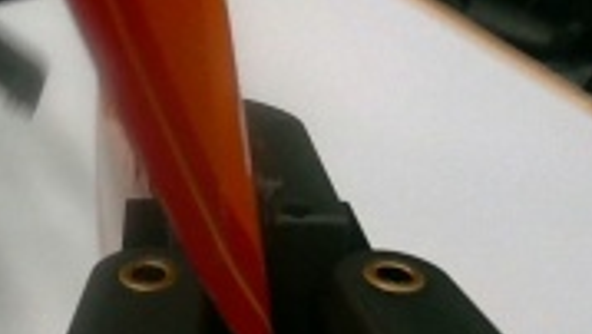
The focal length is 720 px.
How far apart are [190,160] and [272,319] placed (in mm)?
24

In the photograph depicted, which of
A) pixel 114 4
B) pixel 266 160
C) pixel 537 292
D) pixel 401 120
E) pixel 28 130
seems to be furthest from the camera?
pixel 401 120

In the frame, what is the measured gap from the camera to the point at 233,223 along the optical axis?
2.73 inches

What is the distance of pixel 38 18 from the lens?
564 mm

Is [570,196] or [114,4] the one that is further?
[570,196]

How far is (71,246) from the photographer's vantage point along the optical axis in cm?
40.0

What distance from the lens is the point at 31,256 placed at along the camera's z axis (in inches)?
15.38

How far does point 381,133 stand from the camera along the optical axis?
1.671ft

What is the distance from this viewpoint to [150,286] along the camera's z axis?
0.234ft

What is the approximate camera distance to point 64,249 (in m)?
0.398

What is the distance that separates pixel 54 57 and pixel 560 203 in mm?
362

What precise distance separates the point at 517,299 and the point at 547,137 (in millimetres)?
151

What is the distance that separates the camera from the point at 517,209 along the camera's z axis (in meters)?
0.473

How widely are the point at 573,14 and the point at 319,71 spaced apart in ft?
4.304

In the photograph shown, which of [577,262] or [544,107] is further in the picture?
[544,107]

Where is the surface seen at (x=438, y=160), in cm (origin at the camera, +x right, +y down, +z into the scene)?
(8.9, -0.5, 49.6)

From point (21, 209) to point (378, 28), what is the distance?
0.332 m

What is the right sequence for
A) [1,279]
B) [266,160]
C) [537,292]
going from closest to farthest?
[266,160] < [1,279] < [537,292]

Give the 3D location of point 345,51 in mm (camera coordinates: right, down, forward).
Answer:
(36, -91, 579)

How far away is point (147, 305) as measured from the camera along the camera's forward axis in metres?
0.068

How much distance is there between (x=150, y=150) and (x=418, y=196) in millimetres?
417

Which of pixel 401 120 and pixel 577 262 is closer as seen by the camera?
pixel 577 262

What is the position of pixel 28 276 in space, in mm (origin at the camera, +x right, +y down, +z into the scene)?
(-147, 61, 381)
